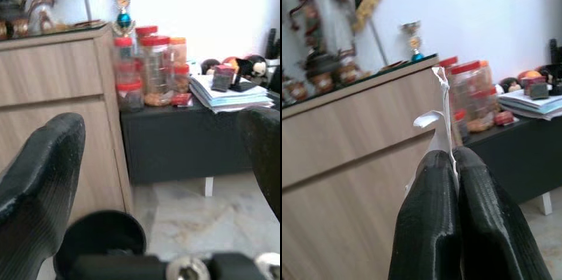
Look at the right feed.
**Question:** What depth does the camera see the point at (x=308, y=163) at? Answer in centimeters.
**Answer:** It's 56.1 cm away.

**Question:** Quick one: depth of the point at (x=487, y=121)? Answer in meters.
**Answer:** About 0.910 m from the camera.

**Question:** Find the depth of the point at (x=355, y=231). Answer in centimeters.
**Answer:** Approximately 63.4 cm.

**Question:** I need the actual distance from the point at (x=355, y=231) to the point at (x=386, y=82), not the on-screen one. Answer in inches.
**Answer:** ~15.8 in

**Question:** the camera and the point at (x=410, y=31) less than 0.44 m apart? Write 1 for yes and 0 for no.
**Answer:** 0

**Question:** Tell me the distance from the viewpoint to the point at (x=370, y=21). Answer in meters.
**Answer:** 0.958 m from the camera.

